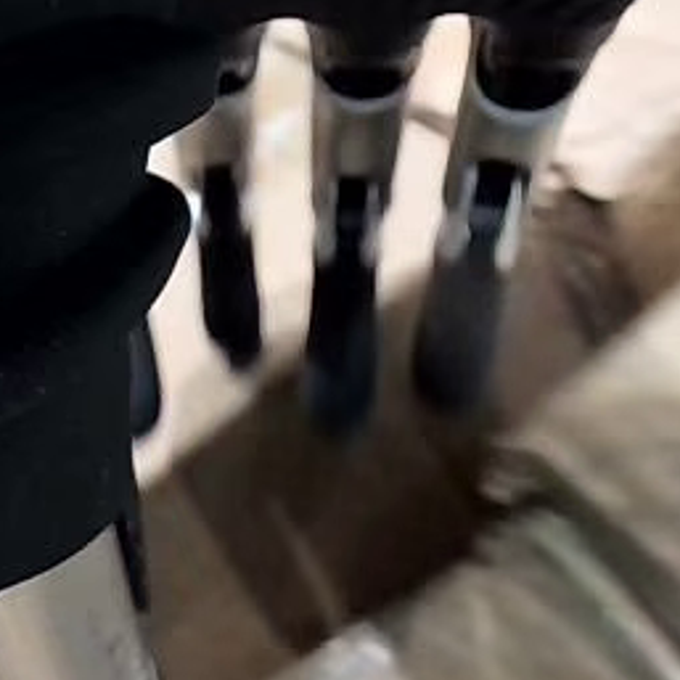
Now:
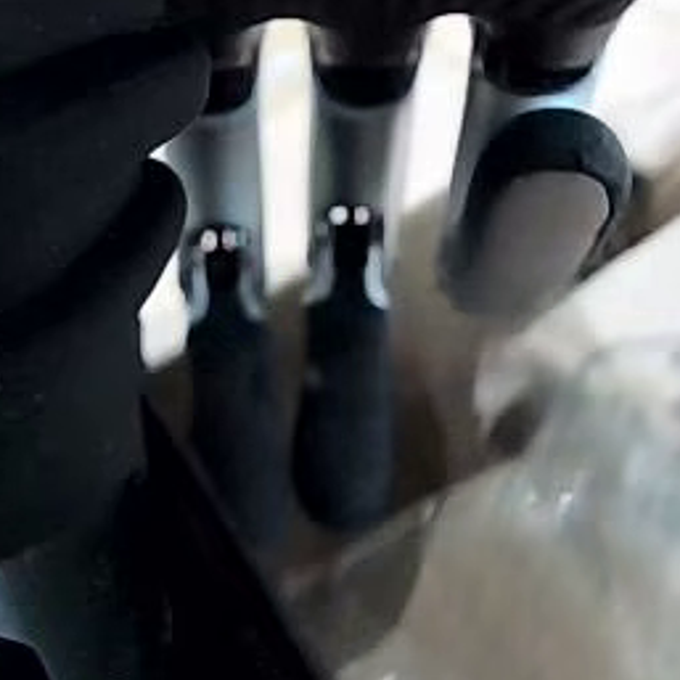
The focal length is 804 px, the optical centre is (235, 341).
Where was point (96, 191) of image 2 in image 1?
on the gripper
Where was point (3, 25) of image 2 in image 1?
on the gripper
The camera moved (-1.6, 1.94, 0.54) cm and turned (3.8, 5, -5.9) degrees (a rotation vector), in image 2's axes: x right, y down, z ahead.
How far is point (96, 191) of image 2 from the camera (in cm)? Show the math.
Same point in image 1: it moves with the camera, so can't triangulate
Depth ≈ 6.3 cm
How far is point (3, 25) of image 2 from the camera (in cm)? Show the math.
Same point in image 1: it moves with the camera, so can't triangulate
Depth ≈ 4.3 cm
